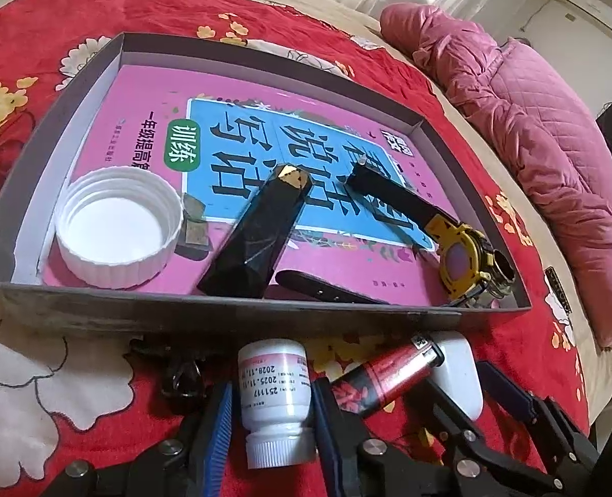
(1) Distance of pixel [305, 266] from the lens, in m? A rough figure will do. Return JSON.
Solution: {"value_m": 0.15}
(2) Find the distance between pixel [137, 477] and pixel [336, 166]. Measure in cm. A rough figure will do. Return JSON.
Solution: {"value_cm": 20}
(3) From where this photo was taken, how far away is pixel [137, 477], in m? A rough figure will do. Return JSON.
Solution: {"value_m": 0.05}
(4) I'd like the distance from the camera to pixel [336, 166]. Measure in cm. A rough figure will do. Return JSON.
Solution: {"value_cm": 21}
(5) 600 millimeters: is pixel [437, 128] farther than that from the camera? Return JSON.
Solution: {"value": false}
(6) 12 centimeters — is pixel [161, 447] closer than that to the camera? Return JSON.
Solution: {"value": true}
